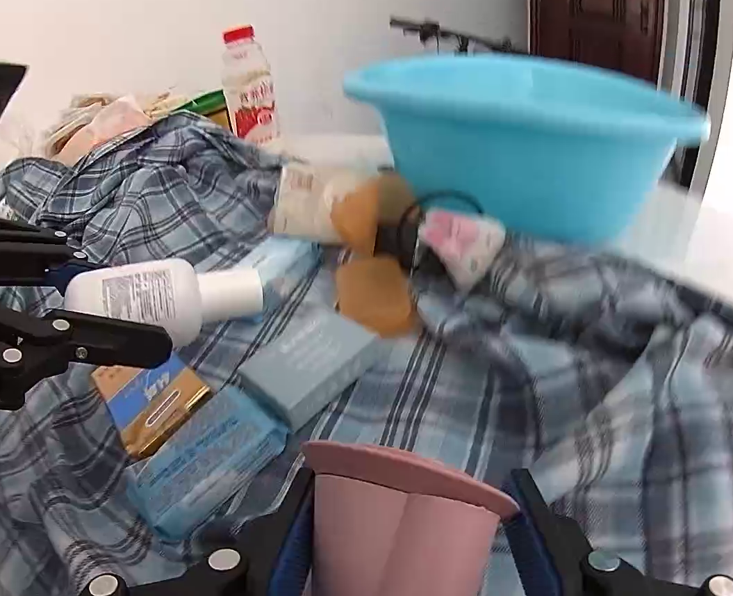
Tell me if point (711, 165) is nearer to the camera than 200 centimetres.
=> yep
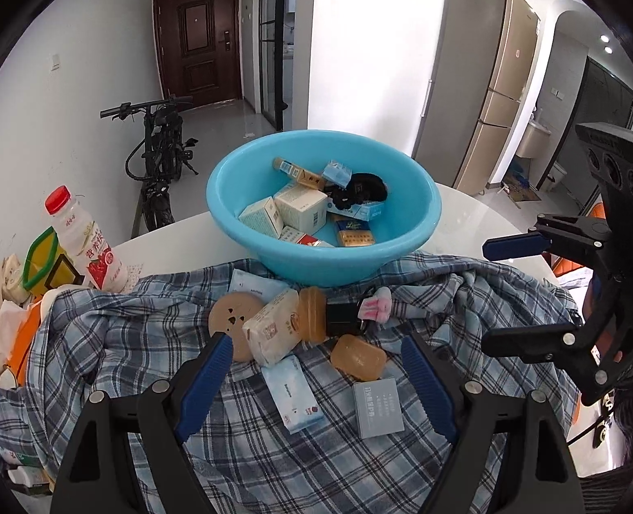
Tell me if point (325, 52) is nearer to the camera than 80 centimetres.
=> nope
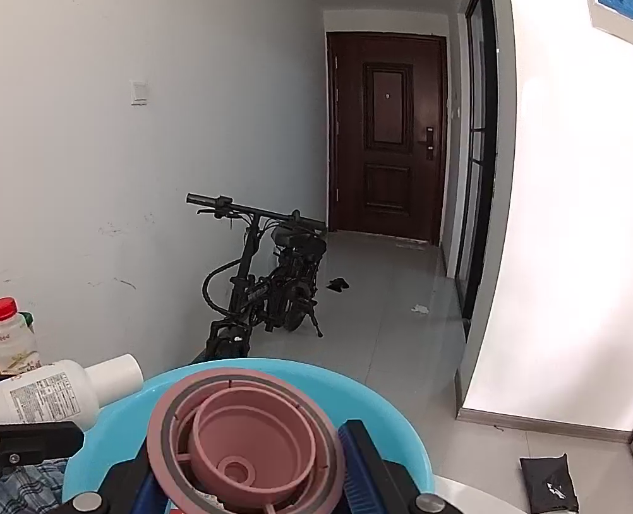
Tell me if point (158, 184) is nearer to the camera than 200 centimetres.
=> yep
